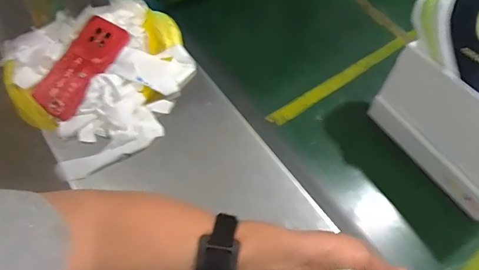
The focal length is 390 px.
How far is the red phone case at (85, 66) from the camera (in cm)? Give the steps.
Edges: (112, 23), (46, 111)
Physical span ≈ 17.4 cm
Apparent span = √((112 − 46)² + (111 − 23)²) = 110 px
Distance from the camera = focal length × physical span / apparent span = 390 × 17.4 / 110 = 61.7 cm
